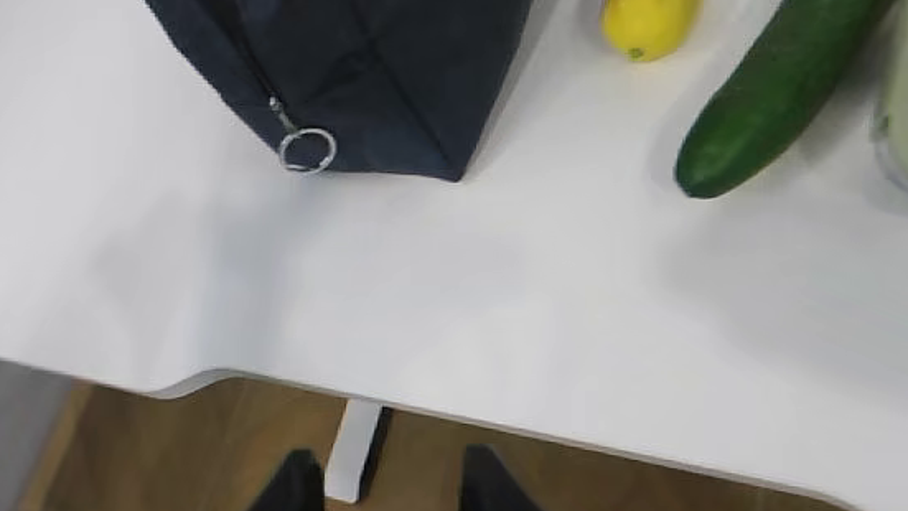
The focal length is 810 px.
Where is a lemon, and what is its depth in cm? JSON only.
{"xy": [653, 5], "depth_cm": 38.3}
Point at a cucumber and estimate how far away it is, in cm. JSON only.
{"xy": [788, 75], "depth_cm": 33.7}
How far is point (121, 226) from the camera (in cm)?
54.9
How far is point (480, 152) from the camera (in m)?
0.44
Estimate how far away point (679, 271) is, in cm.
36.6
